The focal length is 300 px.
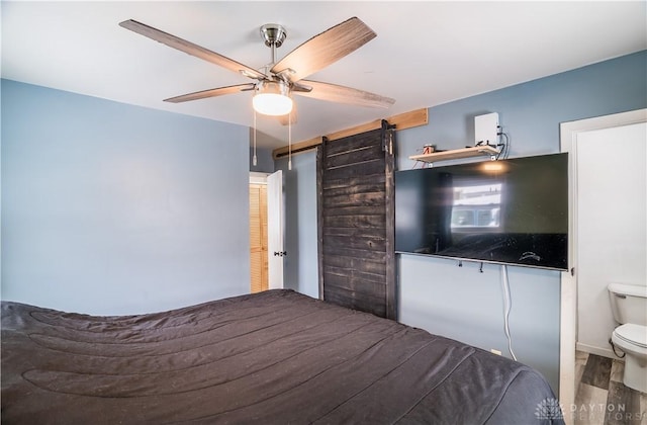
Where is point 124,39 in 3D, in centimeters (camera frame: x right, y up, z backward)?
(-110, 95, -166)

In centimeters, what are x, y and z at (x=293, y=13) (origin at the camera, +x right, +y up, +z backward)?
(-14, 95, -144)

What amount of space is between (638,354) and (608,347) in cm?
100

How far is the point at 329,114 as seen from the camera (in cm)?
300

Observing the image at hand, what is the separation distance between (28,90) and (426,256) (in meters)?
3.45

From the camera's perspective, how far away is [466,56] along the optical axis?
1.87m

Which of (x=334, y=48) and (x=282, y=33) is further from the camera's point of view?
(x=282, y=33)

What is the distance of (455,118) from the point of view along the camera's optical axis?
2637 mm

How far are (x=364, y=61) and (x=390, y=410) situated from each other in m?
1.87

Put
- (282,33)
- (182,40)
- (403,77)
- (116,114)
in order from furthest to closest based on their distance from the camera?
(116,114) → (403,77) → (282,33) → (182,40)

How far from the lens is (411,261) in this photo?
294 centimetres

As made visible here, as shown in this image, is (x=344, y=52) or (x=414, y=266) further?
(x=414, y=266)

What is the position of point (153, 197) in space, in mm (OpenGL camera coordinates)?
(-1578, 136, -2777)

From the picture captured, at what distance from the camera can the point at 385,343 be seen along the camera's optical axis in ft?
5.26

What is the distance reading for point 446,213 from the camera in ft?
8.32

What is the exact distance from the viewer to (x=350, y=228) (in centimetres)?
338

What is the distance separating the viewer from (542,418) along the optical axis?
1.21 meters

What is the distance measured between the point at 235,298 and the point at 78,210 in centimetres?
143

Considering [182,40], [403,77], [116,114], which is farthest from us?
[116,114]

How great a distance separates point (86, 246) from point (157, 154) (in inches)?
38.3

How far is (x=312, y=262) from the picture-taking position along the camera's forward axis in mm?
4039

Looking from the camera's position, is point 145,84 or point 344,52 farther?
point 145,84

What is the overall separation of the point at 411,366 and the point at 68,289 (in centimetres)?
260
